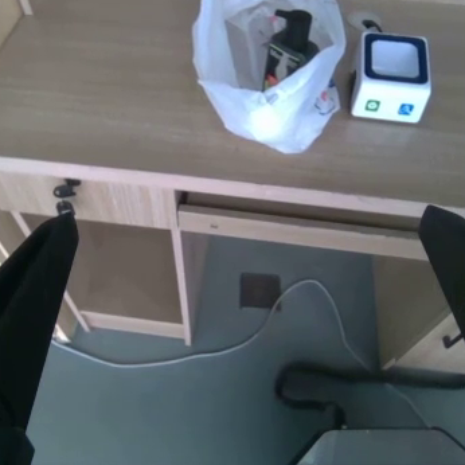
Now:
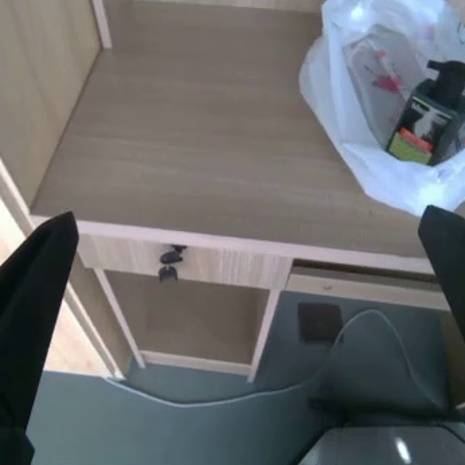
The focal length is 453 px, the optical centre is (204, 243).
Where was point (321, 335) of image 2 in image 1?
[259, 302]
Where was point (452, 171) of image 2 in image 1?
[277, 96]
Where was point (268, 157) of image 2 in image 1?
[156, 105]
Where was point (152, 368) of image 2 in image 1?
[96, 332]
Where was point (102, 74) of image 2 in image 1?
[20, 37]
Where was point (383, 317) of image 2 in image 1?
[320, 287]
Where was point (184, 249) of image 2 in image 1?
[78, 184]
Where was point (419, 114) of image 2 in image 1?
[277, 60]
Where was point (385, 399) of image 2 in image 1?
[315, 361]
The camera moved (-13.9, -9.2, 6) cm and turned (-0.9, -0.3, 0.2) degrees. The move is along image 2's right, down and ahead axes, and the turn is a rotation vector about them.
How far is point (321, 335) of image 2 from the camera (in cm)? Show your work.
Match in image 1: (259, 302)
Lens distortion: small
With the camera's turn undone = (259, 302) rotated by (0.9, 0.3, -0.2) degrees = (261, 295)
Parallax in x = 261 - 321 = -60 px
Pixels from centre = 261 - 204 = 57 px
Depth = (focal length * move right - pixels from centre * move ahead) / parallax = (453 * (-13.9) - 57 * 6) / (-60) = (-6296.7 - 342) / (-60) = -6638.7 / (-60) = 110.6 cm
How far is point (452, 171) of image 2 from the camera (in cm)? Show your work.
Match in image 1: (277, 96)
Lens distortion: small
With the camera's turn undone = (277, 96) rotated by (0.9, 0.3, -0.2) degrees = (279, 88)
Parallax in x = 279 - 452 = -173 px
Pixels from centre = 279 - 204 = 75 px
Depth = (focal length * move right - pixels from centre * move ahead) / parallax = (453 * (-13.9) - 75 * 6) / (-173) = (-6296.7 - 450) / (-173) = -6746.7 / (-173) = 39.0 cm
